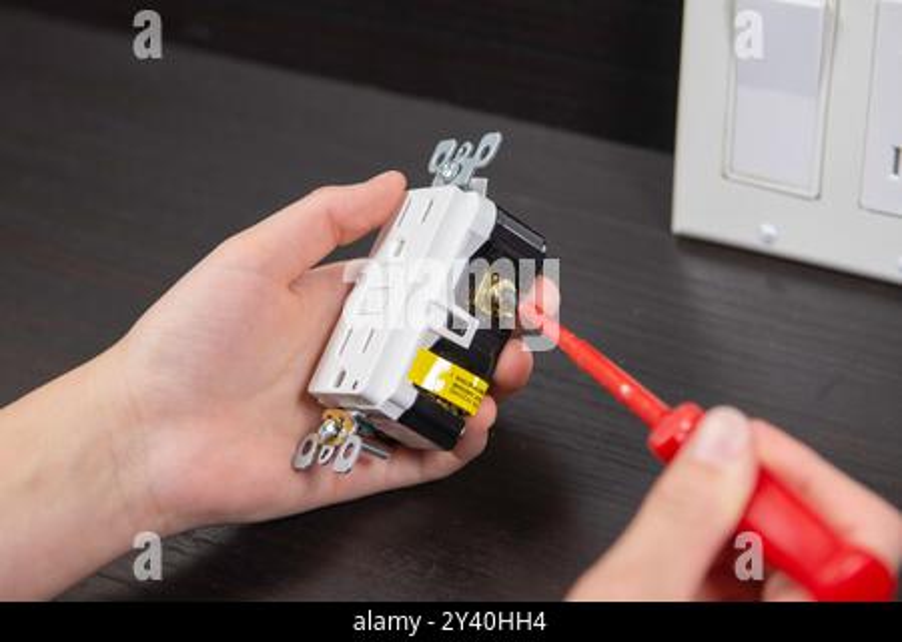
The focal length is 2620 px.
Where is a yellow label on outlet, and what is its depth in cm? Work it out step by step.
Position in the image: (447, 382)
Edge pixels: (413, 362), (482, 400)
Span in pixels = sqrt((482 - 413)^2 + (400 - 362)^2) = 79 px
Physical span: about 2.3 cm
Depth = focal length * physical span / span in pixels = 2620 * 2.3 / 79 = 76.3 cm
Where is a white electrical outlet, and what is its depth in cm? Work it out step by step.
Position in the image: (425, 317)
Edge pixels: (349, 470), (498, 137)
Span in pixels = sqrt((498 - 349)^2 + (470 - 137)^2) = 365 px
Physical span: about 10.7 cm
Depth = focal length * physical span / span in pixels = 2620 * 10.7 / 365 = 76.8 cm
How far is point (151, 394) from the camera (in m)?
0.78
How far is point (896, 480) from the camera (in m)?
0.78
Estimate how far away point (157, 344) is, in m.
0.78
